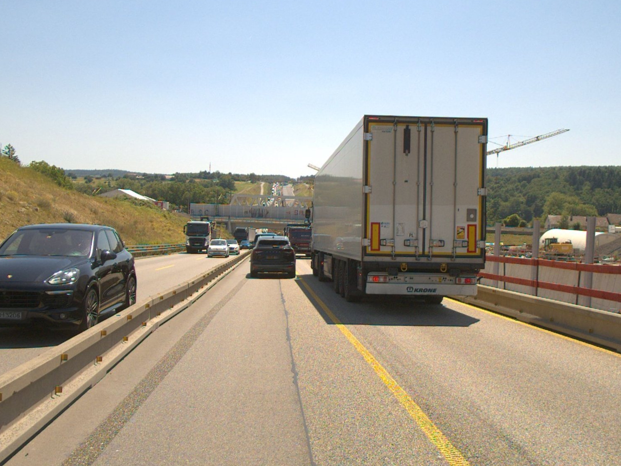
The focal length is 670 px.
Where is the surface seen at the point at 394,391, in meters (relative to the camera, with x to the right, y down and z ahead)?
(0.84, 1.53, 6.81)

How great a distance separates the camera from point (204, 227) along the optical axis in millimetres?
70688

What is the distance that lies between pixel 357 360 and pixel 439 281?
5.67 meters

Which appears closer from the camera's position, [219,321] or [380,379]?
[380,379]

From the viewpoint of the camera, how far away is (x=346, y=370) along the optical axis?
25.8 ft

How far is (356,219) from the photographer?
50.0ft

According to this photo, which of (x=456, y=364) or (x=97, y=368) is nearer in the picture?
(x=97, y=368)

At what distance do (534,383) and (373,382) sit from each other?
5.80 ft

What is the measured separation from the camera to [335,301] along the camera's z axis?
1645 cm

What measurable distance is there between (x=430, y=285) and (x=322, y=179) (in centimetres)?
1130

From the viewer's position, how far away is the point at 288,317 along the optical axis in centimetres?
1304

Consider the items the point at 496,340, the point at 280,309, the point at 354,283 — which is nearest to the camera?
the point at 496,340

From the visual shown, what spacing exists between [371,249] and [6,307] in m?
6.91

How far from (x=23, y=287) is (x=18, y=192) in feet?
149

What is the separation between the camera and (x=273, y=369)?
7.82 metres

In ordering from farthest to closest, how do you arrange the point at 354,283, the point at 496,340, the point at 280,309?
the point at 354,283 → the point at 280,309 → the point at 496,340

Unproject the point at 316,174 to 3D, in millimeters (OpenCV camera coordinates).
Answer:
(251, -2238, 26811)

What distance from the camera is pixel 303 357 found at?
8.62 meters

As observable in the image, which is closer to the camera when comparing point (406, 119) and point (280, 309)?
point (406, 119)

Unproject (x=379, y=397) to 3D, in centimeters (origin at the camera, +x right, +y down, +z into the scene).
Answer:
(67, 151, 652)

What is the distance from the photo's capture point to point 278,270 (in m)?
25.9

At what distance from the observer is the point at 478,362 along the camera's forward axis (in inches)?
344

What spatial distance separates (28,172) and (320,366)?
200ft
